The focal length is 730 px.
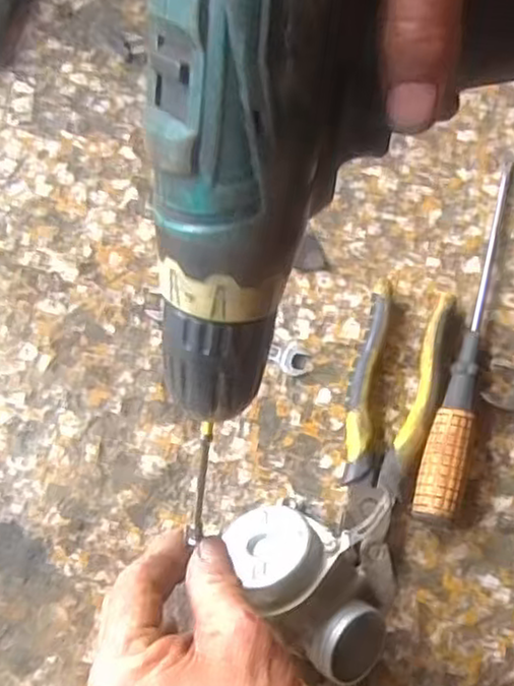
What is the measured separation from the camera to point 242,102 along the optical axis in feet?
0.673

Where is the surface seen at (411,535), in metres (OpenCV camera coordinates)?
(0.097, 0.121, 0.452)

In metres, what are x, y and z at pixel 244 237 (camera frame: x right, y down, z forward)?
(-0.004, -0.032, 0.227)

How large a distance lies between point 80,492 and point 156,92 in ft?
0.993

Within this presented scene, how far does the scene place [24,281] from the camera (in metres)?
0.499

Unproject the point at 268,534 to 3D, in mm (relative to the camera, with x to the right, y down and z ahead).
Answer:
(6, 98, 366)

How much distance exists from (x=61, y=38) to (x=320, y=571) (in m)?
0.424

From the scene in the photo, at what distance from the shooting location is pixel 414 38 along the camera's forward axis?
217 mm

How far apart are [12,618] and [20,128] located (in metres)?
0.334

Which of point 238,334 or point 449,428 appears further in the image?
point 449,428

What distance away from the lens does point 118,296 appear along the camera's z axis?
1.627ft

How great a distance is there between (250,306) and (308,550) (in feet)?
0.532

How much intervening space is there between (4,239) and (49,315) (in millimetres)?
64

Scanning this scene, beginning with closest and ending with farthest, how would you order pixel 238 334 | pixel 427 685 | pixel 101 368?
pixel 238 334 → pixel 427 685 → pixel 101 368

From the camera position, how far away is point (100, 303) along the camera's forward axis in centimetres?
49.5

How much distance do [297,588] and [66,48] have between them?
418 mm

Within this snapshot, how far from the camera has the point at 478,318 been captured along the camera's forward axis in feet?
1.601

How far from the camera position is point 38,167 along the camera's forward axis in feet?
1.707

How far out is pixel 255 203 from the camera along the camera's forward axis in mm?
221

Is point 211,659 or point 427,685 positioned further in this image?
point 427,685

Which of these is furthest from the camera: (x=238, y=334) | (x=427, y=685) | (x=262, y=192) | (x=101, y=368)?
(x=101, y=368)

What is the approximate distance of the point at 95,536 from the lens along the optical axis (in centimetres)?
45.3

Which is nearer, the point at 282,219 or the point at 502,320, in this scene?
the point at 282,219
